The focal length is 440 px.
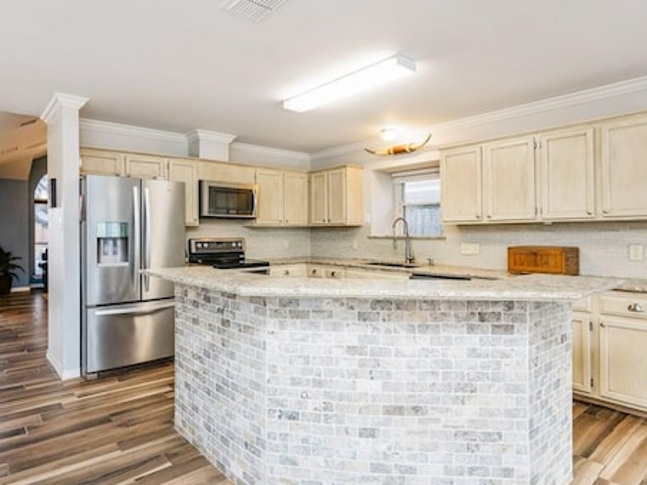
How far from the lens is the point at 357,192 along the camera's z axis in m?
5.60

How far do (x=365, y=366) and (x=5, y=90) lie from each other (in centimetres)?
350

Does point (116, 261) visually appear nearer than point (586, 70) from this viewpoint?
No

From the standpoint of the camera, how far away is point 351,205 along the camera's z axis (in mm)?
5532

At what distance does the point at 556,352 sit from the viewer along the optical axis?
7.15 ft

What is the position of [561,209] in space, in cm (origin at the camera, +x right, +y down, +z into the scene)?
(193, -27, 374)

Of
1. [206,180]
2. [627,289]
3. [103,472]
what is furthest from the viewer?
[206,180]

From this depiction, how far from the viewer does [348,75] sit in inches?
126

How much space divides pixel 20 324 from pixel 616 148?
281 inches

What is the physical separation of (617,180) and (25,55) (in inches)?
168

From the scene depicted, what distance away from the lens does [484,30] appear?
261 cm

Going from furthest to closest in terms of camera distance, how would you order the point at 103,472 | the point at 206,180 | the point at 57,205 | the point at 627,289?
the point at 206,180
the point at 57,205
the point at 627,289
the point at 103,472

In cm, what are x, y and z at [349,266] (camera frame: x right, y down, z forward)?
(29, 27, 506)

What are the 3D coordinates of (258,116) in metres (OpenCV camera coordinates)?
(-0.66, -1.27, 4.38)

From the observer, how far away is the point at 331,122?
467 centimetres

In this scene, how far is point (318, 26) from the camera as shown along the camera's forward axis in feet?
8.15

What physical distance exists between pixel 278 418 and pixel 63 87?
303 cm

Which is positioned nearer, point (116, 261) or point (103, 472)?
point (103, 472)

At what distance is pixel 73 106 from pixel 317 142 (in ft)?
9.43

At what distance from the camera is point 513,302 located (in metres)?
1.96

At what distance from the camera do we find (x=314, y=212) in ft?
19.6

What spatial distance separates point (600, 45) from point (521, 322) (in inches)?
79.5

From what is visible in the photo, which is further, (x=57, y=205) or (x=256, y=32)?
(x=57, y=205)
